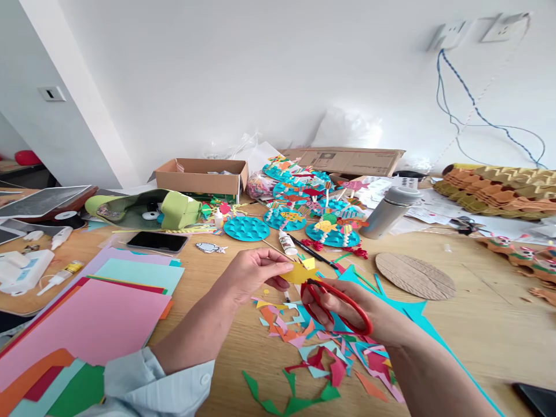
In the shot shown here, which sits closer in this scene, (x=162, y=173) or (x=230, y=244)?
(x=230, y=244)

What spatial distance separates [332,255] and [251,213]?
31.1cm

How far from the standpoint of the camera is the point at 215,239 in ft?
1.75

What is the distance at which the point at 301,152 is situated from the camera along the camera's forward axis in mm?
986

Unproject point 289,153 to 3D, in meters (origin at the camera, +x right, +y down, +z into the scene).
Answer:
(0.053, -0.387, 1.011)

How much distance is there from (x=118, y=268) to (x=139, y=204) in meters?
0.31

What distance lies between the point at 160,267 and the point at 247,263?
30.2cm

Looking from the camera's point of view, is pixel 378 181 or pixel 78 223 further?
pixel 378 181

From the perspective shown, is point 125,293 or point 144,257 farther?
point 144,257

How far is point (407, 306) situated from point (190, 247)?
51.3 centimetres

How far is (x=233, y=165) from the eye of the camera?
2.590 ft

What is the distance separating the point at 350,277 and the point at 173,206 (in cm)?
47.3

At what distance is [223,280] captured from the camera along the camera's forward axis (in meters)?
0.23

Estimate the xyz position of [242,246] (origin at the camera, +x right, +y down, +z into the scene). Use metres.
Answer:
(-0.104, 0.148, 0.522)

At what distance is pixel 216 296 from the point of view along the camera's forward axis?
0.707 ft

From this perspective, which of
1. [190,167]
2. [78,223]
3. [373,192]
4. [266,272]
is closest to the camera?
[266,272]

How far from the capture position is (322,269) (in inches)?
19.75

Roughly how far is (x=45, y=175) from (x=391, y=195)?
2136 millimetres

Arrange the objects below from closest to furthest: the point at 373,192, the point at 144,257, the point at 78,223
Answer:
1. the point at 144,257
2. the point at 78,223
3. the point at 373,192

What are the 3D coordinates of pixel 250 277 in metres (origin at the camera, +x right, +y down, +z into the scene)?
(-0.035, 0.117, 0.230)

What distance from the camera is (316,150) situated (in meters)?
0.96

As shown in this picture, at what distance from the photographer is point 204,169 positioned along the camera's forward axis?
30.20 inches

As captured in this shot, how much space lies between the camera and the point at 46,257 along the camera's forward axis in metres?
0.34
